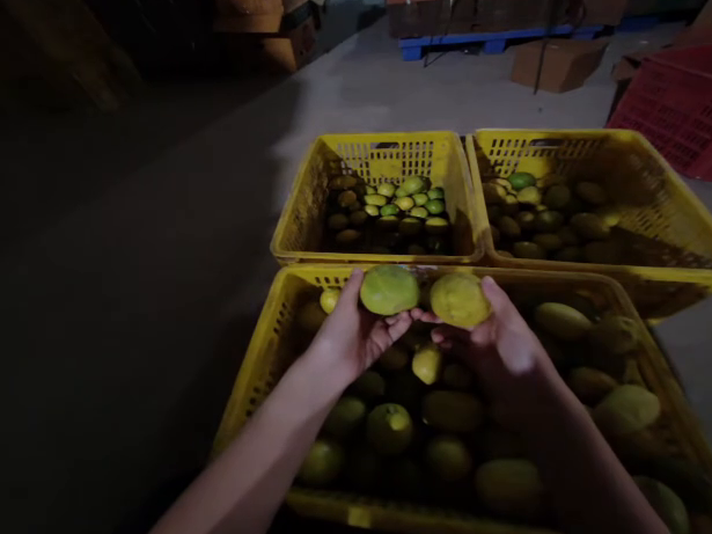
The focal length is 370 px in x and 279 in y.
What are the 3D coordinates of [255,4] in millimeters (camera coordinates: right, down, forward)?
(-446, -1531, 1331)

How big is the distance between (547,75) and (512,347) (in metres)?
1.679

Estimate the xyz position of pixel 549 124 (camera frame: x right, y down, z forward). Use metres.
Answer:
(0.703, -0.689, 1.245)

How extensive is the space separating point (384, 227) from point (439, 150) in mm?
294

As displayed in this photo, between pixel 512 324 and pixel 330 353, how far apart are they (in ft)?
0.506

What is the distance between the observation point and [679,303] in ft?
2.113

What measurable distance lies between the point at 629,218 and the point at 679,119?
1.801 ft

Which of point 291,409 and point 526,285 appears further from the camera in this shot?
point 526,285

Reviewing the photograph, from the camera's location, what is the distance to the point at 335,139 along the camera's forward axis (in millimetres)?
839

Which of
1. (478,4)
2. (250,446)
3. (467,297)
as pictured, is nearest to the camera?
(250,446)

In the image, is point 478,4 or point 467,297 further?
point 478,4

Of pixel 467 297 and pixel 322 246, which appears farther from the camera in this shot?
pixel 322 246

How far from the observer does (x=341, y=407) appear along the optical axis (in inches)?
21.76

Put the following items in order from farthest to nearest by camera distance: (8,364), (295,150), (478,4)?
(478,4) → (295,150) → (8,364)

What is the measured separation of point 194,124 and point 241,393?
151.1cm

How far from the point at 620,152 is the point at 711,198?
441 mm

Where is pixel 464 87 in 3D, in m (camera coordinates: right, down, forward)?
(0.479, -1.044, 1.448)

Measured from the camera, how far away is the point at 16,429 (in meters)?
0.837

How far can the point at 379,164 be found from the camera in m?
0.936

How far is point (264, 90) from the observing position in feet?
5.218

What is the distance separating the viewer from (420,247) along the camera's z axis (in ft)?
2.834

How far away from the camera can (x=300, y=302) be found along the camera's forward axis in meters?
0.650

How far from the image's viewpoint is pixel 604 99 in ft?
4.464
